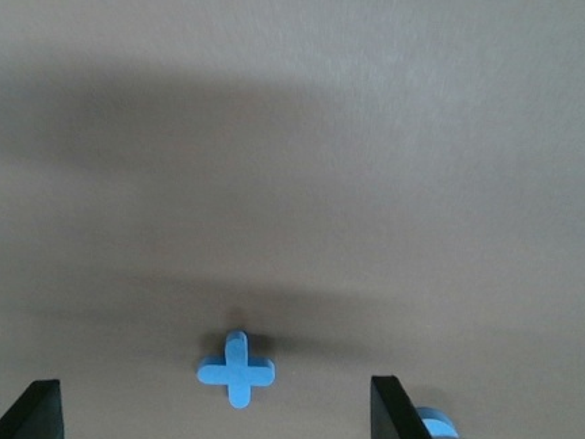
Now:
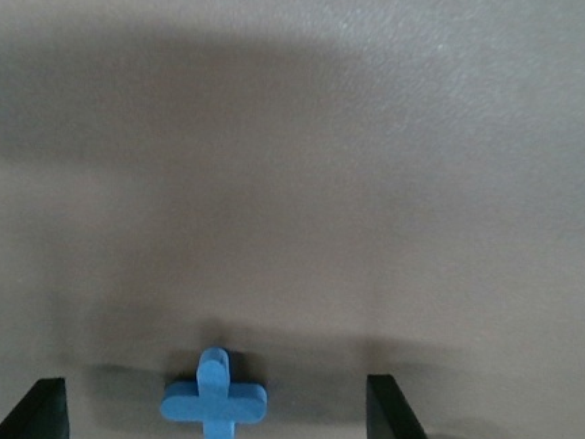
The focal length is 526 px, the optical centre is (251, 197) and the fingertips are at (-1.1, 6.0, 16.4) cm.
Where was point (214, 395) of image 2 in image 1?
[237, 364]
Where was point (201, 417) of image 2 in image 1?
[227, 381]
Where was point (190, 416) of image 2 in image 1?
[219, 380]
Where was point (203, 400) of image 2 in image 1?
[229, 368]
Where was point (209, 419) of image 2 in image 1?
[232, 383]
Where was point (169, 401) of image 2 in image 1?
[204, 369]
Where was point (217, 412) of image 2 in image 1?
[238, 377]
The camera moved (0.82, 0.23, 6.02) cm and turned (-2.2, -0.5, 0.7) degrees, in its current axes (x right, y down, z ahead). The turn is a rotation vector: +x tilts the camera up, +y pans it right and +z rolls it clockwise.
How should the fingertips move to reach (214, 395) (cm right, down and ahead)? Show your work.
Same point in image 1: (237, 364)
Lens distortion: small
Corrected for the turn = (237, 364) rotated by (2.2, 0.5, -0.7) degrees = (244, 342)
Parallax in y = 342 - 395 = -53 px
Pixels from centre = 342 - 197 = 145 px
Depth = (focal length * move down - pixels from centre * move ahead) / parallax = (526 * 0.23 - 145 * 6.02) / (-53) = (120.98 - 872.9) / (-53) = -751.92 / (-53) = 14.2 cm
Right of the camera = (x - centre x) * depth / focal length = (214 - 251) * 14.2 / 526 = -1.0 cm
Down from the camera = (y - centre y) * depth / focal length = (395 - 197) * 14.2 / 526 = 5.3 cm
Offset = (right, down, depth) - fingertips = (-1.0, 5.3, 14.2) - (-1.1, 6.0, 16.4) = (0.1, -0.7, -2.2) cm
Would the fingertips close on that exact spot? yes
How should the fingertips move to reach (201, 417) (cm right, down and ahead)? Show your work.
Same point in image 1: (227, 381)
Lens distortion: small
Corrected for the turn = (227, 381) rotated by (2.2, 0.5, -0.7) degrees = (234, 359)
Parallax in y = 359 - 417 = -58 px
Pixels from centre = 359 - 197 = 162 px
Depth = (focal length * move down - pixels from centre * move ahead) / parallax = (526 * 0.23 - 162 * 6.02) / (-58) = (120.98 - 975.24) / (-58) = -854.26 / (-58) = 14.7 cm
Right of the camera = (x - centre x) * depth / focal length = (201 - 251) * 14.7 / 526 = -1.4 cm
Down from the camera = (y - centre y) * depth / focal length = (417 - 197) * 14.7 / 526 = 6.1 cm
Offset = (right, down, depth) - fingertips = (-1.4, 6.1, 14.7) - (-1.1, 6.0, 16.4) = (-0.3, 0.1, -1.7) cm
Would the fingertips close on that exact spot? yes
